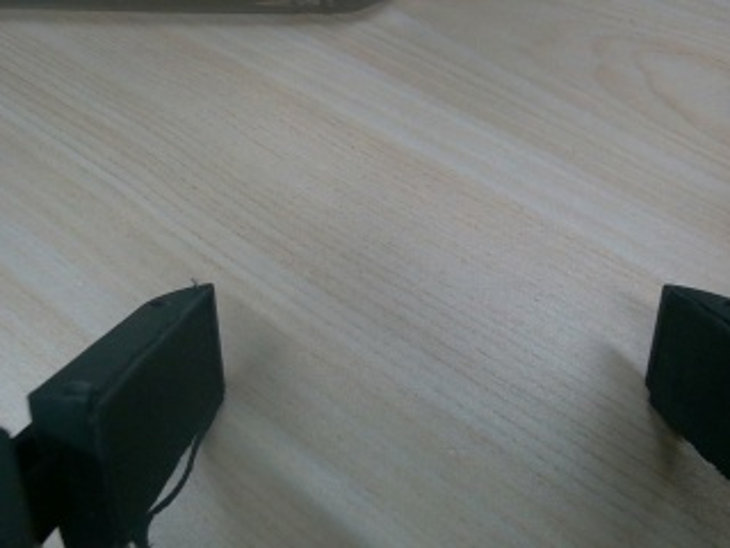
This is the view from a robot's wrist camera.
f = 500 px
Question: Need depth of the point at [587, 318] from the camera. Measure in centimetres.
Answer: 10.5

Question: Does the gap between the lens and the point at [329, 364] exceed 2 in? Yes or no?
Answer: yes

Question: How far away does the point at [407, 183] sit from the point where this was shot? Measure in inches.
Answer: 4.9

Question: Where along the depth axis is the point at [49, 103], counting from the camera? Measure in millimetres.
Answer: 143

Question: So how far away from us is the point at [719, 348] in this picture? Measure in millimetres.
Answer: 67

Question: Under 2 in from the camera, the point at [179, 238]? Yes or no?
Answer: no

